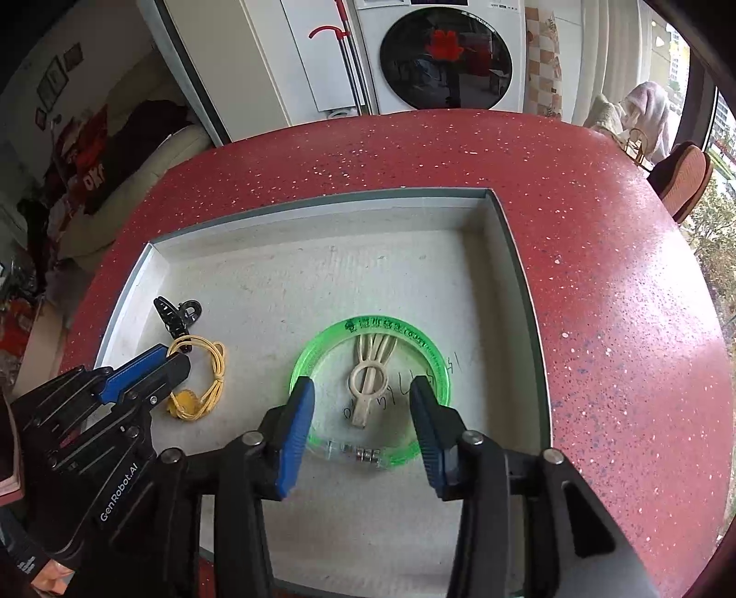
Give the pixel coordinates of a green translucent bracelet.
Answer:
(369,324)

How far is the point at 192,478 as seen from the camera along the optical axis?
0.198 feet

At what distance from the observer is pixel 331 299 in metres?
0.170

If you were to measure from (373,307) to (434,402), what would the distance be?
0.076 m

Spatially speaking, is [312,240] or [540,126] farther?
[540,126]

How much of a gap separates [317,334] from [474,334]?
8.7 centimetres

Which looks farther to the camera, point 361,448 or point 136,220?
point 136,220

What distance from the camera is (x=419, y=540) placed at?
0.098m

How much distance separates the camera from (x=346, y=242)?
0.624 ft

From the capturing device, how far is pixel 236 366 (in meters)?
0.160

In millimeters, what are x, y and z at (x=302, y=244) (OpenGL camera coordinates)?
(-42, 51, -198)

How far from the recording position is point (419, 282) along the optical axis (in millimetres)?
164

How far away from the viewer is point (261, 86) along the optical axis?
0.647 metres

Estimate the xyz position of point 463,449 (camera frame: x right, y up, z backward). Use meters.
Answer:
(0.030, -0.039, -0.072)

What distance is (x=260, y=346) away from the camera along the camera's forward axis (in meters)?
0.164

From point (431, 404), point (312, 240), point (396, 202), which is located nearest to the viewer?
point (431, 404)

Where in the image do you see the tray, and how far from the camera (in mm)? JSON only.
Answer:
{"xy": [506, 258], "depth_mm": 131}

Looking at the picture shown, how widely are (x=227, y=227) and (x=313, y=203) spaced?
74 millimetres

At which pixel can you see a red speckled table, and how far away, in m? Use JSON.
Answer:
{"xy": [598, 276], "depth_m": 0.142}

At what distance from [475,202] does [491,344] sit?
0.288 ft

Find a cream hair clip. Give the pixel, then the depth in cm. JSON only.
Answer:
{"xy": [368, 382], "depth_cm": 13.7}
